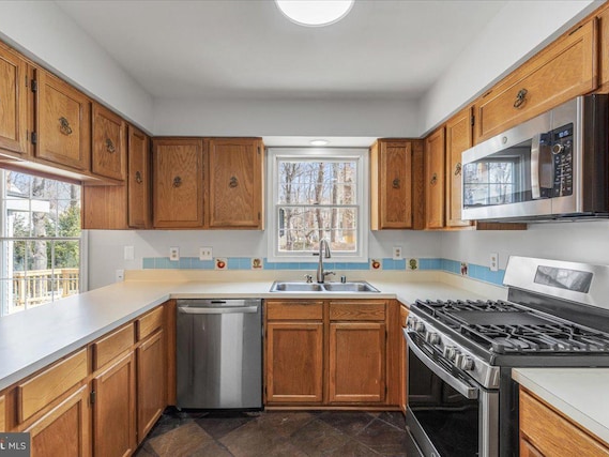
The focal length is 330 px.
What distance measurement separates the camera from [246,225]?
2769mm

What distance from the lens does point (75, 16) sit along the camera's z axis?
1.70 meters

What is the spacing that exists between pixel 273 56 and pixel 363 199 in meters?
1.50

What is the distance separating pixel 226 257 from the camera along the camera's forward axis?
301cm

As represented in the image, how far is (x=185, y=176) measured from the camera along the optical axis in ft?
8.98

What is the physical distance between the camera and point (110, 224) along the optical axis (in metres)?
2.41

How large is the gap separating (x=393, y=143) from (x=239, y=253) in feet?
5.38

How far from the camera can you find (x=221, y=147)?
2.76m

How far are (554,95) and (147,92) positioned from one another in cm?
264

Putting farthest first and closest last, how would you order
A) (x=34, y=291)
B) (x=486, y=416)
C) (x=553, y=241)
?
(x=34, y=291) → (x=553, y=241) → (x=486, y=416)

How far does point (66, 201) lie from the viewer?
2.91 meters

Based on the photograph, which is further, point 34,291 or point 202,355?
point 34,291

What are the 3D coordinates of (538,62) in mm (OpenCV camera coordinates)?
(1007, -713, 1457)

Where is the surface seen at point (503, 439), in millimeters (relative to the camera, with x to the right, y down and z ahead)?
(691, 732, 1175)

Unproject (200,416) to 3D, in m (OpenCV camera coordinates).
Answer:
(-0.74, 1.35, 2.38)

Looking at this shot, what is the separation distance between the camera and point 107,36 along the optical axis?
189cm

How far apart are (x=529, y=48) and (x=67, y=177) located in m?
2.59

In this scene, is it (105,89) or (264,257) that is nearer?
(105,89)

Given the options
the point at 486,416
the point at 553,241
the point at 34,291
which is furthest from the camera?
the point at 34,291

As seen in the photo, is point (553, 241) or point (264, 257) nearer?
point (553, 241)

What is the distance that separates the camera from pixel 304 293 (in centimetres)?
244

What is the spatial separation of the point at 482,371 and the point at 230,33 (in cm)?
202

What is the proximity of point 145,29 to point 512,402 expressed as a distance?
2.41 metres
